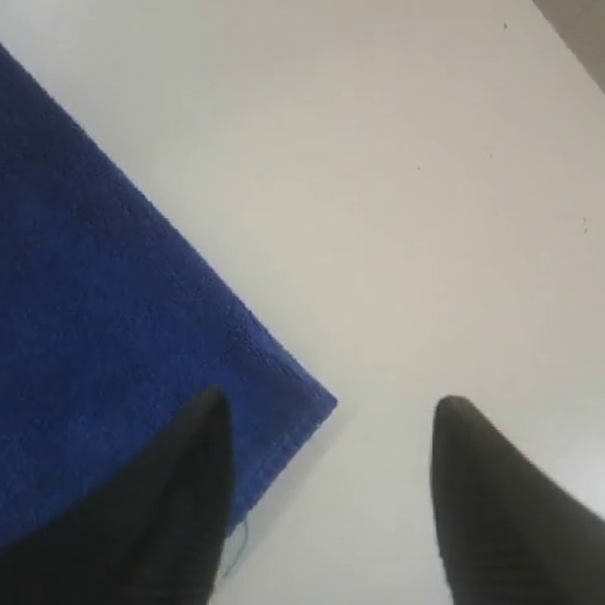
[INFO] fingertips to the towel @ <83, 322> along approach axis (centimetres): 6.5
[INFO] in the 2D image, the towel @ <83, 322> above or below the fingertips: above
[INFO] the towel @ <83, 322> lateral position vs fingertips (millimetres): left: 71
